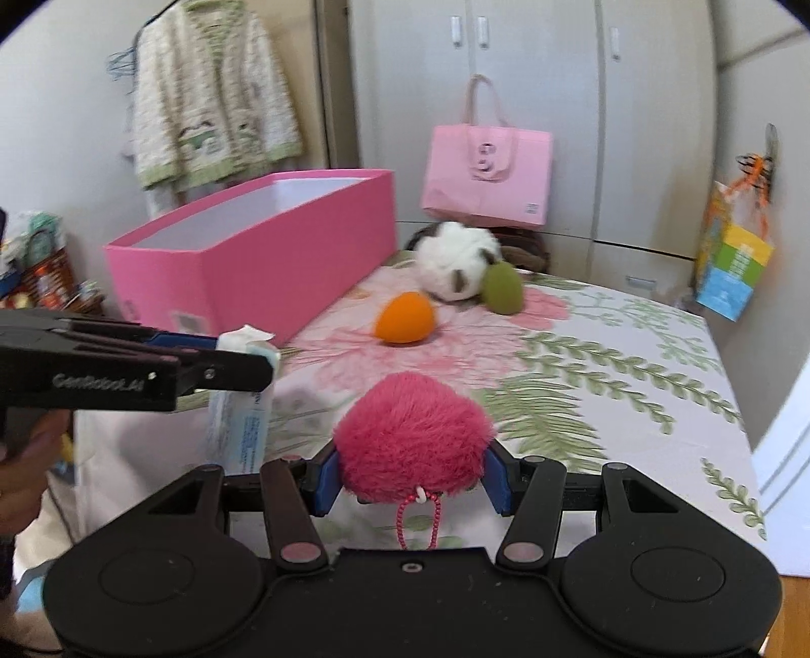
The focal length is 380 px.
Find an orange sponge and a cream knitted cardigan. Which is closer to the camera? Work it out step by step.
Orange sponge: at (406, 321), depth: about 29.1 cm
Cream knitted cardigan: at (215, 115), depth: about 80.9 cm
Comparison: 29.1 < 80.9
Closer to the camera: orange sponge
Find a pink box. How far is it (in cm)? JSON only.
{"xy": [266, 252], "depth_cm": 26.5}
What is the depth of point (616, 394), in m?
0.245
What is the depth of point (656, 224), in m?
0.853
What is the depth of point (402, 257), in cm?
46.0
